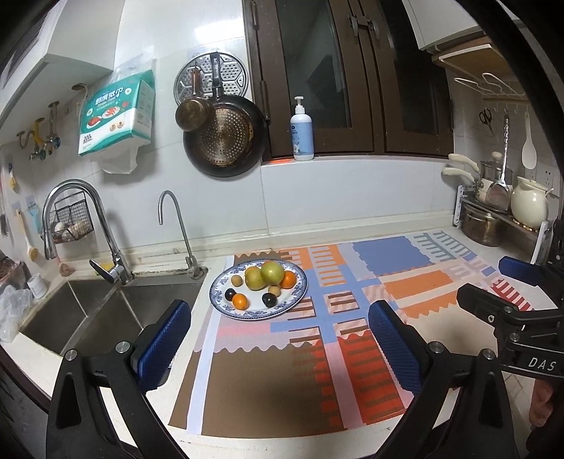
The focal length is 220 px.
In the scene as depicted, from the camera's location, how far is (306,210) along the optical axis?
61.9 cm

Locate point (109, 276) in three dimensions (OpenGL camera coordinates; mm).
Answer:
(-501, -109, -488)

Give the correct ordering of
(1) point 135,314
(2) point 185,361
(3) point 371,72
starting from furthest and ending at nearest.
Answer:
1. (3) point 371,72
2. (1) point 135,314
3. (2) point 185,361

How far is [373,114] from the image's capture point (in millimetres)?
563

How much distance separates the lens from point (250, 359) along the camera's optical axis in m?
0.305

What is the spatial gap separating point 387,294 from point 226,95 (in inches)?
23.86

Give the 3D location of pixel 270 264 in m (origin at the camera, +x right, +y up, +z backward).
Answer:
(-0.017, -0.050, -0.438)

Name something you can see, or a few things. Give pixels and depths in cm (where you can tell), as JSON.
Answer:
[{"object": "soap bottle", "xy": [301, 130], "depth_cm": 52.8}, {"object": "double steel sink", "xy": [105, 311], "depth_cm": 44.1}, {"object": "patterned mat", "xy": [282, 370], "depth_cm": 28.1}, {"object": "cream jug", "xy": [529, 207]}, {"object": "blue-and-white patterned plate", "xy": [296, 297], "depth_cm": 41.7}, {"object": "yellow-green pear", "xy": [254, 278], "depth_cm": 45.0}]

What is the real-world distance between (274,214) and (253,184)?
107 mm

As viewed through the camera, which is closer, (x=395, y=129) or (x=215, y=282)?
(x=215, y=282)

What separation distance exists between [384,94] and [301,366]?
77.5 cm

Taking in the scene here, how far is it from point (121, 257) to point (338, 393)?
0.680 m

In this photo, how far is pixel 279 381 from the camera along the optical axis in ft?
0.865

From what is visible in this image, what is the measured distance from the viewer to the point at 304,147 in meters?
0.551

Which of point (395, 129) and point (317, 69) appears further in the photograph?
point (395, 129)

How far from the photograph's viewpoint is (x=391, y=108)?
0.549 m

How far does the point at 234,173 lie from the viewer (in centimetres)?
55.2

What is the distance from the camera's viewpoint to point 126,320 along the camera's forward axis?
16.35 inches
